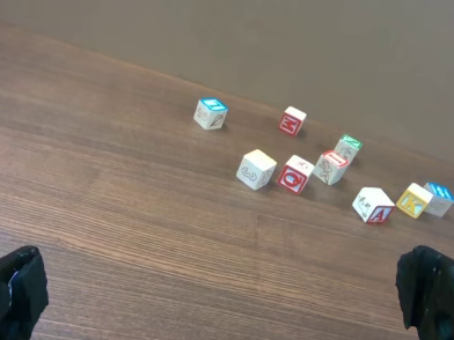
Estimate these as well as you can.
Q: Could you tell me whether the shell-and-W cube at [210, 115] would fit into a gap 5.3 cm wide? (yes/no)
A: yes
Q: What's the camera depth reading for the shell-and-W cube at [210, 115]?
A: 49.7 cm
